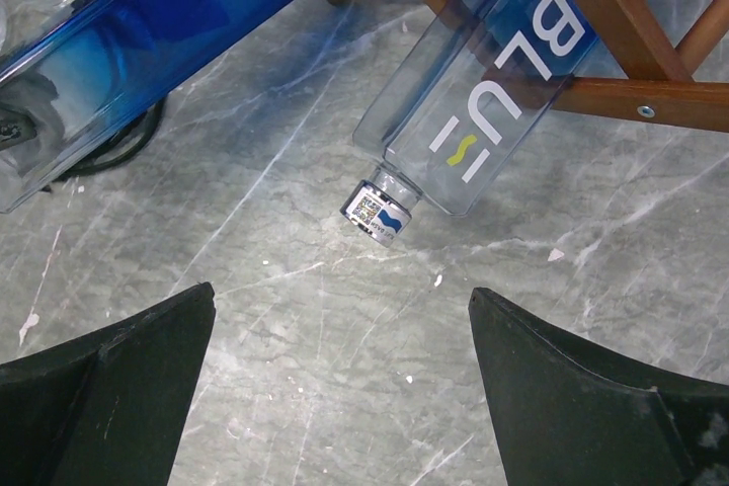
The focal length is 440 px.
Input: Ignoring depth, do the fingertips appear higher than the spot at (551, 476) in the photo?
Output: yes
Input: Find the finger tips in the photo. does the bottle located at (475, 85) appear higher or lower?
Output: higher
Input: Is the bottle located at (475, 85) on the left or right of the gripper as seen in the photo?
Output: right
